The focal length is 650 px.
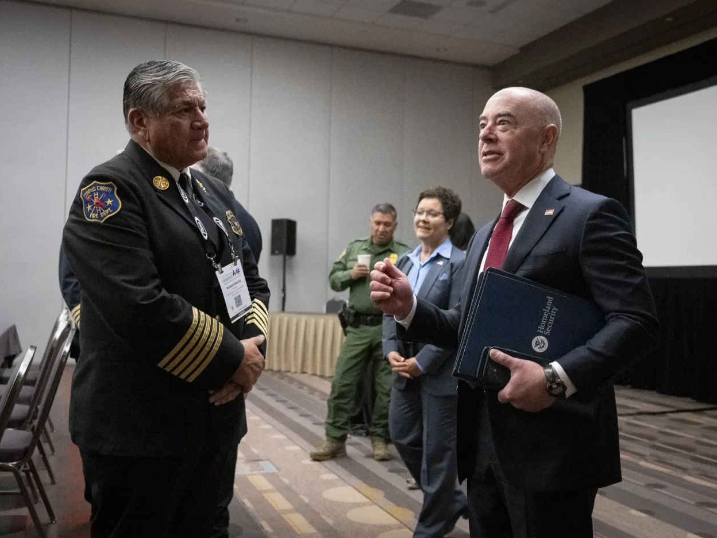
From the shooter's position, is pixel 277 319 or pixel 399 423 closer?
pixel 399 423

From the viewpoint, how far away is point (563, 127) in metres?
9.48

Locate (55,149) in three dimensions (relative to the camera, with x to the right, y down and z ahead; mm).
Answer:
(-3701, -1462, 7900)

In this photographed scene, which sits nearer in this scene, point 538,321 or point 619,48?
point 538,321

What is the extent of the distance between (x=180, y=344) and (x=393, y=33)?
7.98 meters

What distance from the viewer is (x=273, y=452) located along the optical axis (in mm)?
4124

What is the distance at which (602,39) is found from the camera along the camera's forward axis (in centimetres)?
752

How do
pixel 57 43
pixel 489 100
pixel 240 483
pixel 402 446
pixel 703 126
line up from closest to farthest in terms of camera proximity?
pixel 489 100
pixel 402 446
pixel 240 483
pixel 703 126
pixel 57 43

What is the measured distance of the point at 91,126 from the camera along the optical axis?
805cm

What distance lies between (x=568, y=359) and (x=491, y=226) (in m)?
0.52

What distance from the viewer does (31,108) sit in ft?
25.6

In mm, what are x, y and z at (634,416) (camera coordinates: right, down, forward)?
(2370, 1265, 5563)

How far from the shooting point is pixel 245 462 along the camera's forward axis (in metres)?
3.89

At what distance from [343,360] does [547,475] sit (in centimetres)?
281

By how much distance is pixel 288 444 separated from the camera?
171 inches

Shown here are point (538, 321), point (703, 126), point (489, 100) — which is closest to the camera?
point (538, 321)

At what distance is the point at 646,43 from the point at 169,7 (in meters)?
5.69

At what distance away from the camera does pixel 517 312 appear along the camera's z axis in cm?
134

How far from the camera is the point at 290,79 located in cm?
893

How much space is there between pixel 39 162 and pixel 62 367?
592 centimetres

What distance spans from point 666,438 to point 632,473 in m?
1.11

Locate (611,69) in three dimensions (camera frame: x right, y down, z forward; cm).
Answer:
(328, -258, 841)

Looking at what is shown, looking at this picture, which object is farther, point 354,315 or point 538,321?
point 354,315
